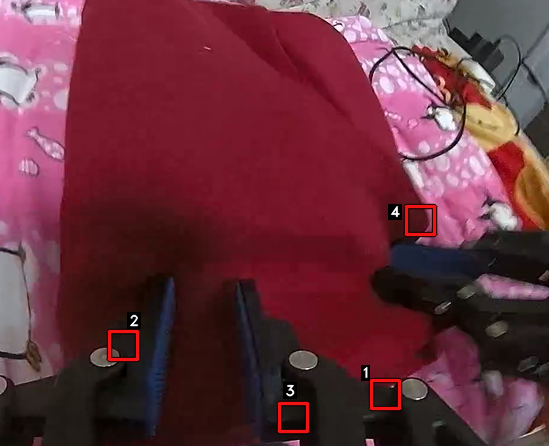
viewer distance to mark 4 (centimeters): 21.7
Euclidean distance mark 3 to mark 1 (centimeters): 2.2
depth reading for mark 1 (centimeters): 7.6
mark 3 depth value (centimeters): 7.1
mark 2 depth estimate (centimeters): 8.1
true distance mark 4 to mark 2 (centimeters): 18.9
